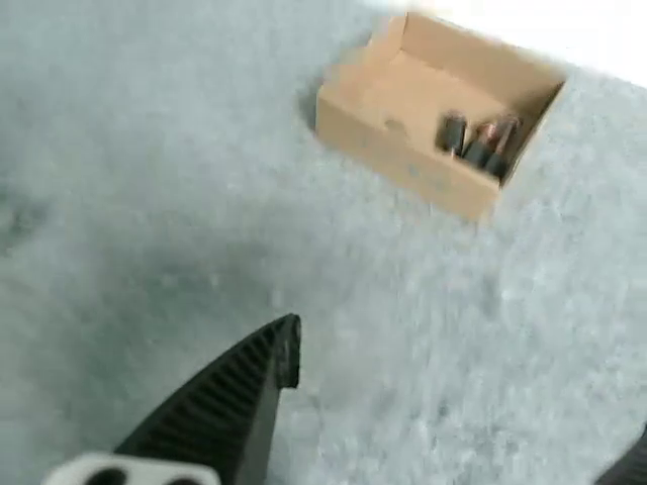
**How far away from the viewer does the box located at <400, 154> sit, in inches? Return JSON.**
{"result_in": 13.1}

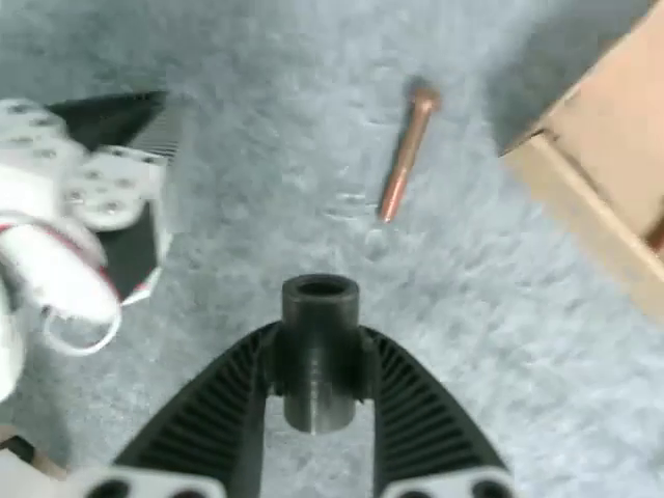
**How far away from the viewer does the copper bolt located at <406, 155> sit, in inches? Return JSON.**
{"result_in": 9.8}

